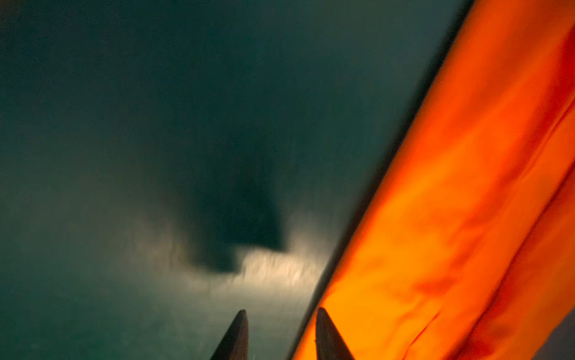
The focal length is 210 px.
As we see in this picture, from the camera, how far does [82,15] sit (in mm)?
80

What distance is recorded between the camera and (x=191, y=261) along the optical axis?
0.110m

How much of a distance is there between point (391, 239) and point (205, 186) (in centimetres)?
11.9

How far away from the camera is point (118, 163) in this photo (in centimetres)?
9.2

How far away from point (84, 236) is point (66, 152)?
3.8 cm

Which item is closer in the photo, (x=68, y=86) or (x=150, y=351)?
(x=68, y=86)

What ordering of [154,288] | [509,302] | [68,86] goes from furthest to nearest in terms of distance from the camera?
[509,302]
[154,288]
[68,86]

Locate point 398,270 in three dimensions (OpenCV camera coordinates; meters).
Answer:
(0.077, 0.059, 0.142)

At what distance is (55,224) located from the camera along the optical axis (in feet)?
0.301

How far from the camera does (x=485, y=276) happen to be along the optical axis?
163 mm

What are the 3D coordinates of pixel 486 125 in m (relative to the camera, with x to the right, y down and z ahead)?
(0.122, -0.031, 0.132)

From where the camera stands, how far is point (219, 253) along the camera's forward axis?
0.368 feet

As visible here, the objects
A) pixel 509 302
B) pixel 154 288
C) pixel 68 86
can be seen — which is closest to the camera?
pixel 68 86

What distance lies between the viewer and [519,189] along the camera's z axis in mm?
150

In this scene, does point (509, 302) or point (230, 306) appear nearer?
point (230, 306)

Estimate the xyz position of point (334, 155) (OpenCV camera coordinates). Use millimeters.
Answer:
(26, -12, 114)

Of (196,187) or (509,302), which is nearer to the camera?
(196,187)

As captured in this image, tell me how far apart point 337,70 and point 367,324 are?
0.158 metres

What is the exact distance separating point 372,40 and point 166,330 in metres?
0.186

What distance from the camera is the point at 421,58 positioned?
4.45 inches

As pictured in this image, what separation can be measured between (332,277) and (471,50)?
0.145 metres

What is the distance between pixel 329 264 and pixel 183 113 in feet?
0.375

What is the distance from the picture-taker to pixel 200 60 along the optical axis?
3.59 inches
